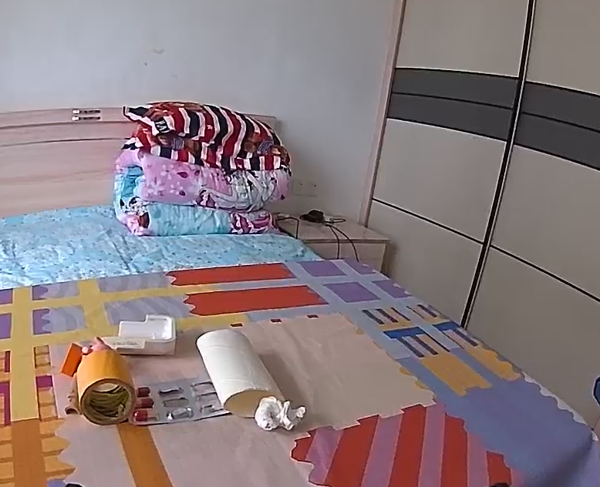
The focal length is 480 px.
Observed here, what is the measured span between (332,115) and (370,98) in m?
0.26

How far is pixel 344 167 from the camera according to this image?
2.60 m

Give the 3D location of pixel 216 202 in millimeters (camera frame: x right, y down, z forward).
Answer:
(-316, -164, 1799)

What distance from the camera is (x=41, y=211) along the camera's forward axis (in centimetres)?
185.9

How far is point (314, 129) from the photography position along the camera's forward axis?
2448mm

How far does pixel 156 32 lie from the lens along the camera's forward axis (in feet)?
6.31

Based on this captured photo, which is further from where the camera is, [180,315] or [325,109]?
[325,109]

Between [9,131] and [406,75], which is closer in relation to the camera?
[9,131]

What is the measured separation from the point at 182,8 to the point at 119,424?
6.783ft

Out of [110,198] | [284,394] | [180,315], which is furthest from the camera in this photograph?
[110,198]

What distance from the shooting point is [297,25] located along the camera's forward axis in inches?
87.71

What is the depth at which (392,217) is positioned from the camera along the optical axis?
257.3 centimetres

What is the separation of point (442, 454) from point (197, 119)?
62.58 inches

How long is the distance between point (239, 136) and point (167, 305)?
54.93 inches

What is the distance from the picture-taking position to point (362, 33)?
2.40 metres

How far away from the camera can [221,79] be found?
213.5 centimetres

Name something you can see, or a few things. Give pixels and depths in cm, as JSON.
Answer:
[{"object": "white foam box", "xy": [146, 336], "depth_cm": 45.9}, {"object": "white paper roll", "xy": [235, 369], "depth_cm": 39.1}, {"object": "wardrobe", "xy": [544, 139], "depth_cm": 180.4}, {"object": "yellow tape roll", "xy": [104, 387], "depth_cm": 34.0}, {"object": "crumpled white tissue", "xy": [279, 413], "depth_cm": 36.6}]

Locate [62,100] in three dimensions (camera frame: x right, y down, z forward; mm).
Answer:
(-994, -670, 1802)
